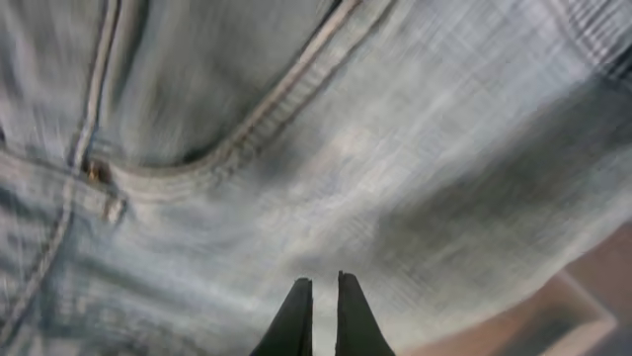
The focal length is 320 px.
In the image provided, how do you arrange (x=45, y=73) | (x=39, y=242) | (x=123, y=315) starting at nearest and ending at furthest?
(x=45, y=73) → (x=39, y=242) → (x=123, y=315)

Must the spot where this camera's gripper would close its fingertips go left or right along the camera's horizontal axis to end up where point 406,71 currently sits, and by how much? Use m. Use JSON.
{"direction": "right", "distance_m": 0.043}

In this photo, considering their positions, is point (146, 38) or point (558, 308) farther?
point (558, 308)

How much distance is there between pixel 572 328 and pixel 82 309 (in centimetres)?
37.6

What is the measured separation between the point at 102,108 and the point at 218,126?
0.048 metres

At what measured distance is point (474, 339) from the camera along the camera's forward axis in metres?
0.260

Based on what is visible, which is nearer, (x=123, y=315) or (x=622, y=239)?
(x=123, y=315)

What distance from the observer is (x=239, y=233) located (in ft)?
0.559

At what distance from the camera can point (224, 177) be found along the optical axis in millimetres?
155

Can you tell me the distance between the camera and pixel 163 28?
12.7 cm

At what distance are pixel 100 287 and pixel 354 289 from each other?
0.517ft

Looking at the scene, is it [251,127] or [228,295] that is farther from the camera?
[228,295]

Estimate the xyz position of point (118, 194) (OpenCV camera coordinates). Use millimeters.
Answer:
(-93, 8, 152)

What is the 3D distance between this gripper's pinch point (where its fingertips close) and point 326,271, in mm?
98

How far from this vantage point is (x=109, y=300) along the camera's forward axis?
0.579 feet

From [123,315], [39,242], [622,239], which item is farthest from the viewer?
[622,239]

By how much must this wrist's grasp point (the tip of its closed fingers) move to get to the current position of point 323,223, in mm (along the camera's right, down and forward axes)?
(6, -9, 79)

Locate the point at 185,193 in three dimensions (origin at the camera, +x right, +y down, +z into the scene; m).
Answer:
(-0.063, 0.008, 0.158)

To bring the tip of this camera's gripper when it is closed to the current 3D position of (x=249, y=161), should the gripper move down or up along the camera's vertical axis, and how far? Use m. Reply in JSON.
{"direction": "up", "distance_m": 0.042}

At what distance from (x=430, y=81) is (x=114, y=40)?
0.446ft

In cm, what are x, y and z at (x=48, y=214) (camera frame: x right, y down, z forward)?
(-12.5, 1.8, 15.0)

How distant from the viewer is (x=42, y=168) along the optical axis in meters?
0.142

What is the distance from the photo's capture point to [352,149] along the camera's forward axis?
158mm

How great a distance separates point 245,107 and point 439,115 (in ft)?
0.308

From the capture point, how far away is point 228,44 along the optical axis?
0.440 ft

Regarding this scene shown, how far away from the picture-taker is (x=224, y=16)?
0.130 metres

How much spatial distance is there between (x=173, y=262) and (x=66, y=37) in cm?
11.4
